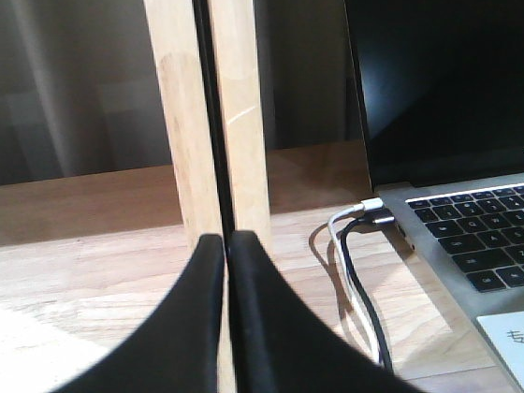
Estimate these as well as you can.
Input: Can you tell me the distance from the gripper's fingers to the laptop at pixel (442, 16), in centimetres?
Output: 39.1 cm
